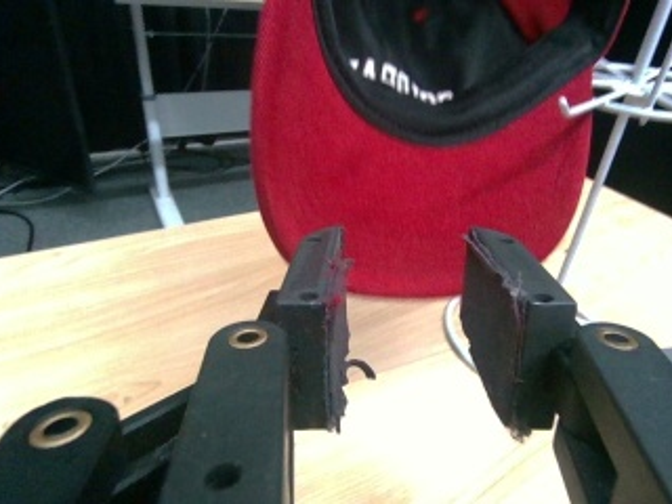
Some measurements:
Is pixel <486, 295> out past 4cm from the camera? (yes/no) Yes
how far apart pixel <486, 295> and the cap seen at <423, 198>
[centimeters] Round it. About 12cm.
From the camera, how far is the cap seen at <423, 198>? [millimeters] It's roughly 203mm from the lens.
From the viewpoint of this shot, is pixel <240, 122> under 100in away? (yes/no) Yes
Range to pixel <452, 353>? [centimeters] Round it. That's 35cm.
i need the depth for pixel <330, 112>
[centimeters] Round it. About 17cm.
